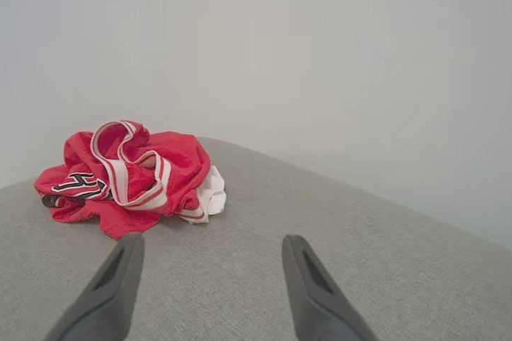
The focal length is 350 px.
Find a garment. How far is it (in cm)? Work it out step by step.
Position in the image: (134, 177)
Endpoints: (39, 192), (210, 162)
Size in the image = sqrt((210 - 39)^2 + (192 - 162)^2) = 174 px
Real size ≈ 19.7 cm
Distance from the camera = focal length * real size / size in the image = 350 * 19.7 / 174 = 39.6 cm
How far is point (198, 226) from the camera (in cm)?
35.6
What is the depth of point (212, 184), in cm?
39.2
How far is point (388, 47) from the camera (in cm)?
51.5
